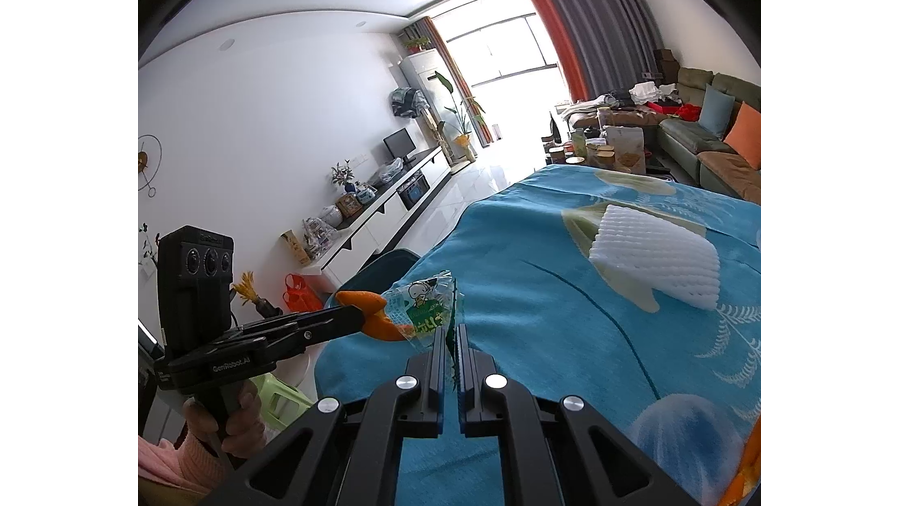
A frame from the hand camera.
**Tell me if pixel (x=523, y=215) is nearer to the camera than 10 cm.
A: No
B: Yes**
A

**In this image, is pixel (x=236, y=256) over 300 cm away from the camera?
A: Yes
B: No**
B

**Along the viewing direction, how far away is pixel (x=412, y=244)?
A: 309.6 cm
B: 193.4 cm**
B

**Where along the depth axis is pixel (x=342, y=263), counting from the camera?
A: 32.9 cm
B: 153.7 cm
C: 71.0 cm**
B

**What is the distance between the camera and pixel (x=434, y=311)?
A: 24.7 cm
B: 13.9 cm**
B

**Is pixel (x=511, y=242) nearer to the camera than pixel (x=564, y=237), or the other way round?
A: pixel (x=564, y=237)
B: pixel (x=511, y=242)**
A

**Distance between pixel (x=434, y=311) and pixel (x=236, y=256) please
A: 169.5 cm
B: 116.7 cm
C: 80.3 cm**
A

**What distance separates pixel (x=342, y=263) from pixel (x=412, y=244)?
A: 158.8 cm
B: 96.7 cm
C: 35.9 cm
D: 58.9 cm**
D

